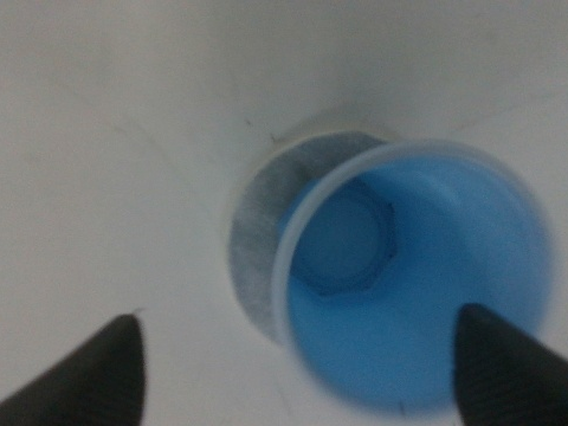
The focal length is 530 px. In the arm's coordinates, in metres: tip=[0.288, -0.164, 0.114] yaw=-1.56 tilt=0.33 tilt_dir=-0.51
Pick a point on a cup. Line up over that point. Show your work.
Cup: at (412, 272)
Where the gripper would land: (257, 271)
Gap right in the image ≈ 0.058 m
Gap up in the image ≈ -0.004 m
Image right, in the arm's axes = (cos(yaw), sin(yaw)) = (cos(-1.56), sin(-1.56)) = (0.011, -1.000)
Image up, in the arm's axes = (-sin(yaw), cos(yaw)) = (1.000, 0.011)
Move = gap right * image right + gap up * image up = 0.058 * (0.011, -1.000) + (-0.004) * (1.000, 0.011) = (-0.003, -0.058) m
Goal = tip + move = (0.288, -0.164) + (-0.003, -0.058) = (0.285, -0.222) m
Length of the move = sqrt((-0.003)^2 + (-0.058)^2) = 0.058 m
Lined up before the move (within 0.02 m)? 0.058 >= 0.02, so no
